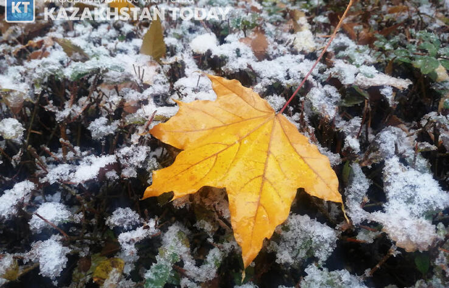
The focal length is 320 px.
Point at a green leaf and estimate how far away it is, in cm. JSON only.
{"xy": [154, 41], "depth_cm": 33.0}
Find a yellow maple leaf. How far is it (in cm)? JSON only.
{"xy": [242, 161], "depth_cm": 21.4}
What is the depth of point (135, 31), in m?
0.39
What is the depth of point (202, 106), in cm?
23.5
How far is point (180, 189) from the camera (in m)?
0.20
